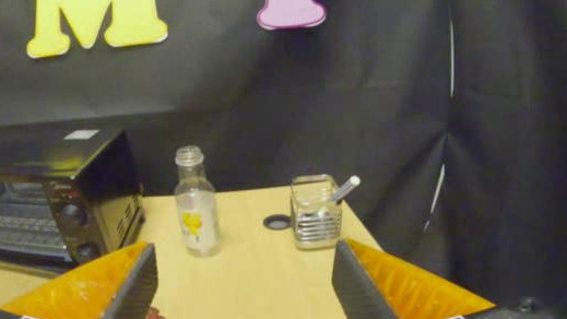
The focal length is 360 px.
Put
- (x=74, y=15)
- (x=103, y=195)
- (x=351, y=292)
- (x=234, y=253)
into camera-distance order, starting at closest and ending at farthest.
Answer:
(x=351, y=292)
(x=103, y=195)
(x=234, y=253)
(x=74, y=15)

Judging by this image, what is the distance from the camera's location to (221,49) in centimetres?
77.2

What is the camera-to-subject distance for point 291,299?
44.1 centimetres

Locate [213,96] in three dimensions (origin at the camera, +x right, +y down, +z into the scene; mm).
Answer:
(-164, -167, 806)

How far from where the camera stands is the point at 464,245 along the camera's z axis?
82.5cm

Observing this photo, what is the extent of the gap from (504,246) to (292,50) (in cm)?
73.7

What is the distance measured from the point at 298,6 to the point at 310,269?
64.3 centimetres

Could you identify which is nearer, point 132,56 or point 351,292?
point 351,292

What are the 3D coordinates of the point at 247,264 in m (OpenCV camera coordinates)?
(-0.051, 0.186, 0.520)

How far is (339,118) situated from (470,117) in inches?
13.06

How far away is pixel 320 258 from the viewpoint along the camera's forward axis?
1.753 ft

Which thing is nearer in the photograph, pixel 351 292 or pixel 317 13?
pixel 351 292

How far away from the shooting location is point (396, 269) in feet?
0.407

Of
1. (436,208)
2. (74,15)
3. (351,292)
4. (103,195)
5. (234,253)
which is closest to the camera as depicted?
(351,292)

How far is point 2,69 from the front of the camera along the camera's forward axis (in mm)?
644

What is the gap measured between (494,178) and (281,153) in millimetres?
527

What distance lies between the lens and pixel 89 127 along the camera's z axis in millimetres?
757

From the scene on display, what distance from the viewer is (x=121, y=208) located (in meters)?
0.524

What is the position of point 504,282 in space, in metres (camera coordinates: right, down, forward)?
(0.535, 0.354, 0.676)

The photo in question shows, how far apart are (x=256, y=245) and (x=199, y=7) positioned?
23.74 inches

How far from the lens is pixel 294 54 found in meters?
0.797

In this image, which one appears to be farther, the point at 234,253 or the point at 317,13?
the point at 317,13

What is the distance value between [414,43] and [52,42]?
2.947 feet
